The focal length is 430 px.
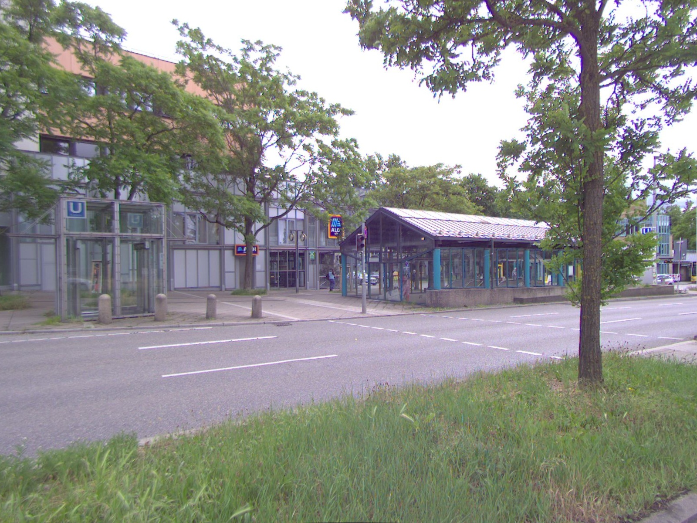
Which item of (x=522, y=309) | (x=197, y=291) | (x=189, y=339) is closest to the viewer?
(x=189, y=339)

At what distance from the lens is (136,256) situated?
1465 cm

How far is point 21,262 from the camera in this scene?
23.3 m

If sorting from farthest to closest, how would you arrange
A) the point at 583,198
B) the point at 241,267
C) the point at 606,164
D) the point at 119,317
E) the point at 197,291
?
the point at 241,267 > the point at 197,291 > the point at 119,317 > the point at 606,164 > the point at 583,198

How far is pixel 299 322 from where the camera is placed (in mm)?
12697

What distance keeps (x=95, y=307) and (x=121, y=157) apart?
18.6 feet

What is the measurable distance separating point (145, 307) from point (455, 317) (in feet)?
33.5

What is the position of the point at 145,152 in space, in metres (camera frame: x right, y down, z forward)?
(-7.14, -3.68, 15.21)

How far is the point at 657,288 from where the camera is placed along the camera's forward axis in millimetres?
29604

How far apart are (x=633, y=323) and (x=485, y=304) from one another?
25.2 ft

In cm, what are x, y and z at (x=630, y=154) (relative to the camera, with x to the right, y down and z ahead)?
(284, -103, 429)

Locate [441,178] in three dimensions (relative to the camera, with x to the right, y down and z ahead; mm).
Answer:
(7197, -6105, 33055)

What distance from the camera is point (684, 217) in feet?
252

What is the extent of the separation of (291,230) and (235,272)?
18.1 feet

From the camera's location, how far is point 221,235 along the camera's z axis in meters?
29.6

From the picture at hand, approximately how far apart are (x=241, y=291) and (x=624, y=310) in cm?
1879

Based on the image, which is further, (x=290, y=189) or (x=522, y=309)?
(x=290, y=189)

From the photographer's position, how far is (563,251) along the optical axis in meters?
4.65

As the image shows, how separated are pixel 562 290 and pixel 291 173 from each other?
82.1 ft

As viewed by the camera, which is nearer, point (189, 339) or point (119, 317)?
point (189, 339)

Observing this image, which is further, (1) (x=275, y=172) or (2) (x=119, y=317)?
(1) (x=275, y=172)

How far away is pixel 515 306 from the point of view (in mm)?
18428

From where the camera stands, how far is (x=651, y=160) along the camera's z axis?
4.75 metres
